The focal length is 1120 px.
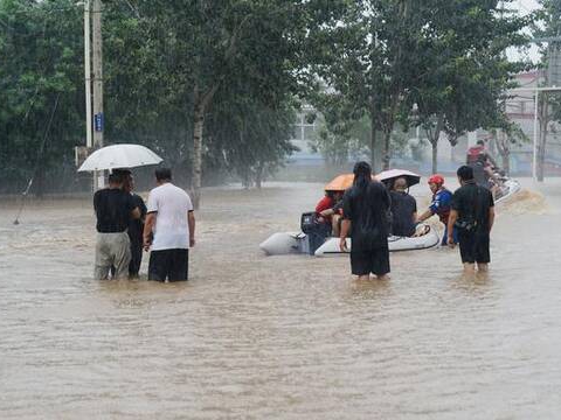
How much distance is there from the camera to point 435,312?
38.4ft

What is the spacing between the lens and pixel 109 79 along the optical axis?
35.6 m

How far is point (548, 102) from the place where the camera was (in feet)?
215

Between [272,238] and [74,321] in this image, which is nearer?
[74,321]

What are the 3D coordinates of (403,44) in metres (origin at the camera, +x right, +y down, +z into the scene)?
(4.64, -6.22, 42.06)

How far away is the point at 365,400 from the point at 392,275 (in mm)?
8144

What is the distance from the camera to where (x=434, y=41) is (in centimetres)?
4207

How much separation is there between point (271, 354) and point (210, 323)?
1920mm

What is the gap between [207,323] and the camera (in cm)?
1103

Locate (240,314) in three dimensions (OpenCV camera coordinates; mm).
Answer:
(-421, 1094, 11732)

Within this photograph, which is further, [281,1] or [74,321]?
[281,1]

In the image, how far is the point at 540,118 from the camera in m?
67.0

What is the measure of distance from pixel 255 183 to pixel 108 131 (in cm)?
2641

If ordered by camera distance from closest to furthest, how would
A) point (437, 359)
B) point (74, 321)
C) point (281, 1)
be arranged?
1. point (437, 359)
2. point (74, 321)
3. point (281, 1)

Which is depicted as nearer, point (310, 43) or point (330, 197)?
point (330, 197)

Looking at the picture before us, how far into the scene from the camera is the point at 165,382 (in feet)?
26.3

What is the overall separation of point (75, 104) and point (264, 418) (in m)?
38.5

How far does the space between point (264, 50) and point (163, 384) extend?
2546cm

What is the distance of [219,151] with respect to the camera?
181 ft

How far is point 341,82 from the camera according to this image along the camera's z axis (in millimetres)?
43394

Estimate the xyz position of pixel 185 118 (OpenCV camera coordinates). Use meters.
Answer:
(-4.09, -3.94, 48.23)

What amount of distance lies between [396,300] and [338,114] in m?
33.6

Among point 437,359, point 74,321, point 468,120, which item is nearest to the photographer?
point 437,359
